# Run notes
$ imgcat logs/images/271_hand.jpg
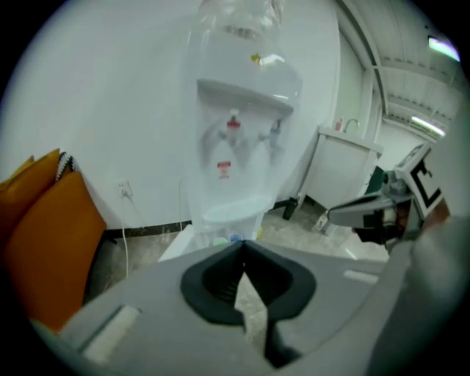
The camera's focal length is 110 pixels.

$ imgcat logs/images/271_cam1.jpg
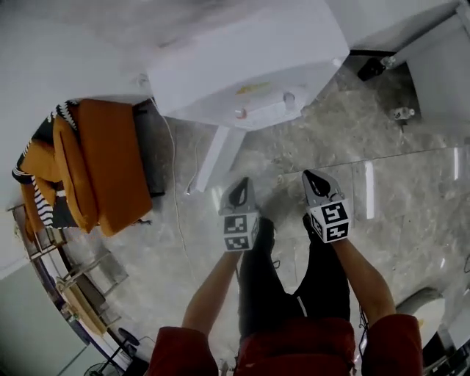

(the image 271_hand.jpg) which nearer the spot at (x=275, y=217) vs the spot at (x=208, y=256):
spot at (x=208, y=256)
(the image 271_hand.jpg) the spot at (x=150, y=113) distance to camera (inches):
12.7
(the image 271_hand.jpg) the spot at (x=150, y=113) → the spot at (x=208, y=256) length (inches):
21.3
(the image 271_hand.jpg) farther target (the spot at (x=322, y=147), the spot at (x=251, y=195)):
spot at (x=322, y=147)
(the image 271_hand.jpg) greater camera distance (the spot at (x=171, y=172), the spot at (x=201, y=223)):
spot at (x=171, y=172)
